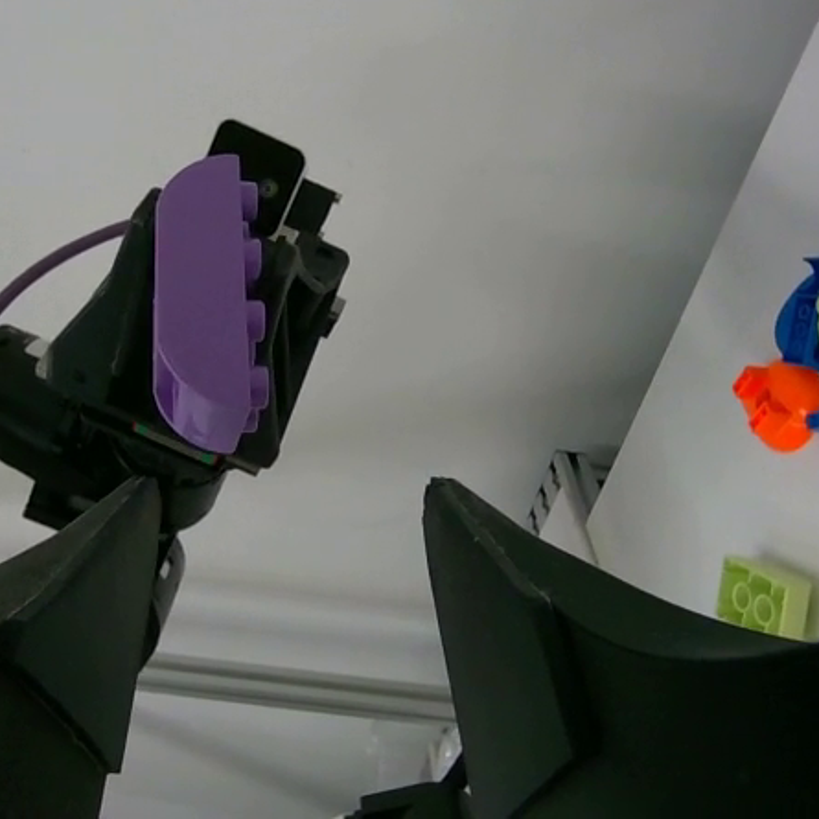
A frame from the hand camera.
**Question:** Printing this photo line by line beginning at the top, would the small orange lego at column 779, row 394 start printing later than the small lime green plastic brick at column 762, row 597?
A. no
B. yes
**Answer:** A

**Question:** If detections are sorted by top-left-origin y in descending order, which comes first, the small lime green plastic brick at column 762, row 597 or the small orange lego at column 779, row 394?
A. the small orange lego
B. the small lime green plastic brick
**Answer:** B

